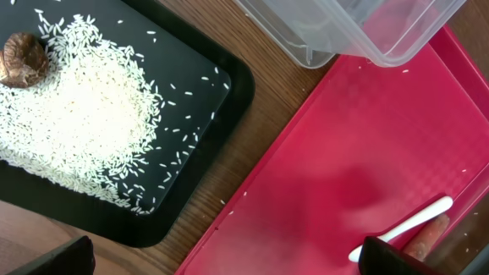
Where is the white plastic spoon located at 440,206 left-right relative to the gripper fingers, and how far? right: 11.1 in
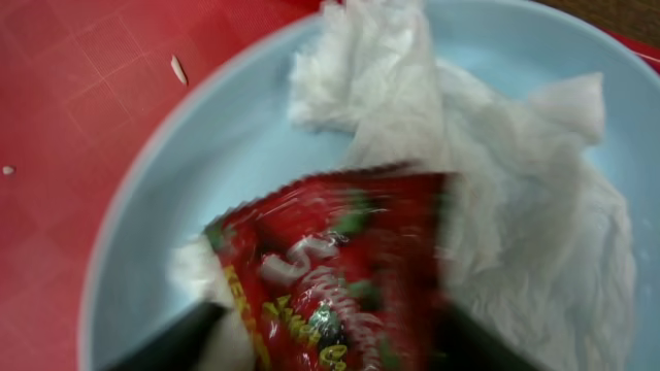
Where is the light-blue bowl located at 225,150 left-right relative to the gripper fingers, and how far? left: 1.2 in
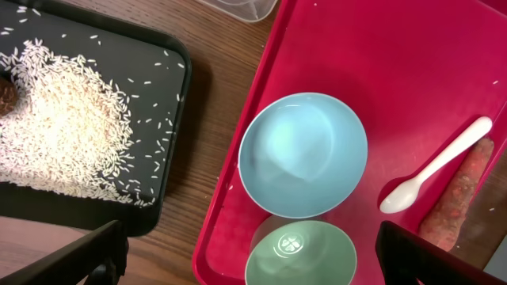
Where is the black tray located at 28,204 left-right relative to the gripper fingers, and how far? left: 8.5 in
